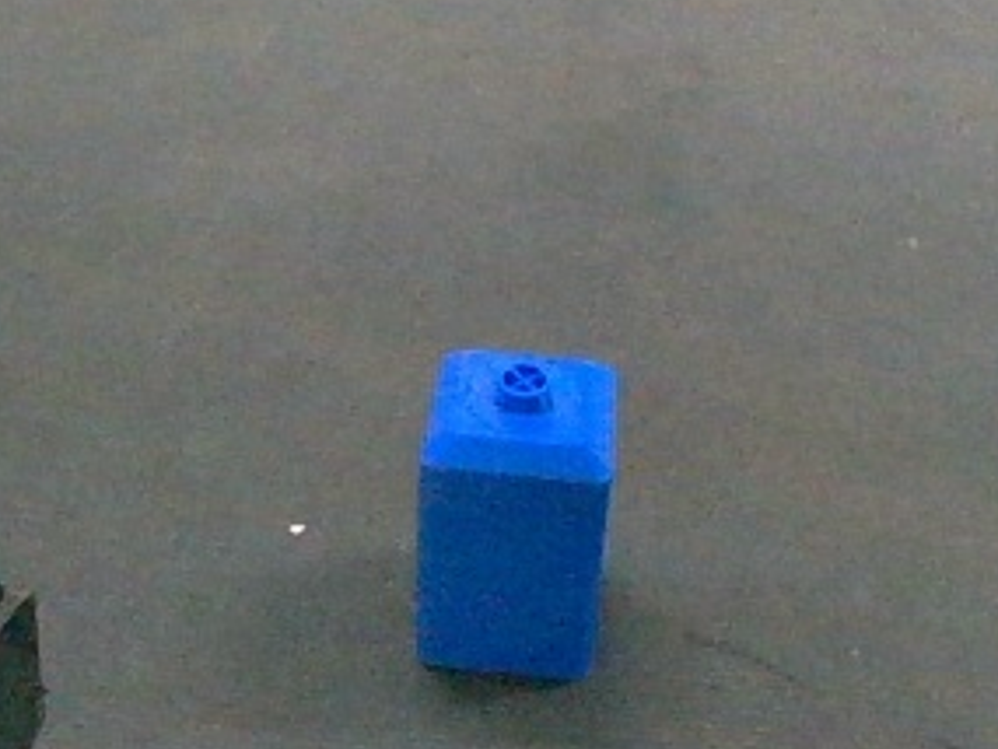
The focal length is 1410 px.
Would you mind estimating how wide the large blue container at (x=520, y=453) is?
Approximately 4.3 centimetres.
